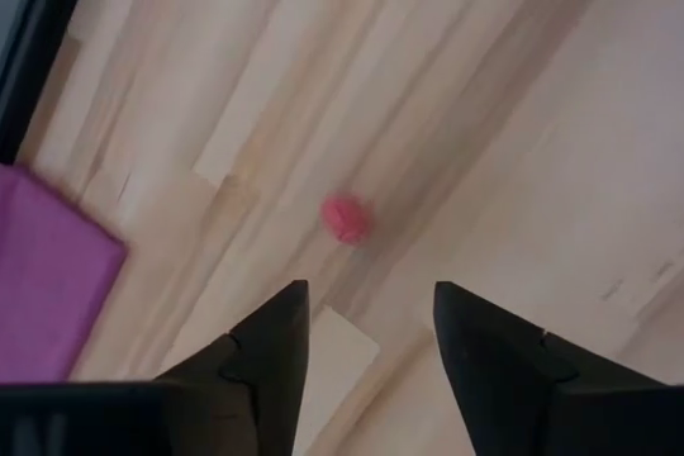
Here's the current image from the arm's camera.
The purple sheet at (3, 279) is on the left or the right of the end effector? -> Left.
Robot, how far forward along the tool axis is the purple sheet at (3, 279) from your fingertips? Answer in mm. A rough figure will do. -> 171 mm.
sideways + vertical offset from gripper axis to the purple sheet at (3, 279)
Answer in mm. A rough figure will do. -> Left 255 mm / down 79 mm.
